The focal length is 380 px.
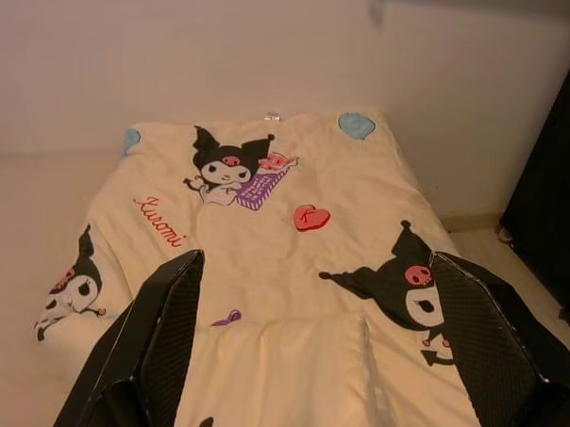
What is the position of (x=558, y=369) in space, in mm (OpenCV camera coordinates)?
(48, 27, 67)

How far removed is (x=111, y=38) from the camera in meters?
0.882

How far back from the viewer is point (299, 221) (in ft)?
2.464

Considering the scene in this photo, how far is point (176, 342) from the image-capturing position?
3.36 inches

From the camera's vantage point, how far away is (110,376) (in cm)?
6.7

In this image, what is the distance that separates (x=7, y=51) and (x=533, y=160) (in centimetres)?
139.1

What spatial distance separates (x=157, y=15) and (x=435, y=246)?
758mm

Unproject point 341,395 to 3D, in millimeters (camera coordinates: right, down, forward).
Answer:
(55, 180, 381)

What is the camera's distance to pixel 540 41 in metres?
0.931

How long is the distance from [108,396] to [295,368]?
15.34 inches

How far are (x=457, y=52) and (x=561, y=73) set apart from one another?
29.3 centimetres

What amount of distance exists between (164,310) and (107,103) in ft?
3.412

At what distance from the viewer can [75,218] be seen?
0.784 m

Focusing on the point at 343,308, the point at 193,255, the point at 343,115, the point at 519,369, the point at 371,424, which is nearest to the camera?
the point at 519,369

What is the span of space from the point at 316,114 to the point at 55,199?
0.646 metres

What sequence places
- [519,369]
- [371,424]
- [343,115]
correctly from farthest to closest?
[343,115] → [371,424] → [519,369]

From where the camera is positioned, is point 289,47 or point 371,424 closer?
point 371,424

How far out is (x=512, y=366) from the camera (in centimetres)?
7.4

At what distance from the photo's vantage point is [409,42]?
91.9 cm

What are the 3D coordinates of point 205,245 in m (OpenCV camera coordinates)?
(-0.145, 0.059, 0.705)

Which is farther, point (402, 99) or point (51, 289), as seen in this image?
point (402, 99)

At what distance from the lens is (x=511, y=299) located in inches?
3.23

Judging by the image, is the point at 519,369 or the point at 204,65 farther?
the point at 204,65
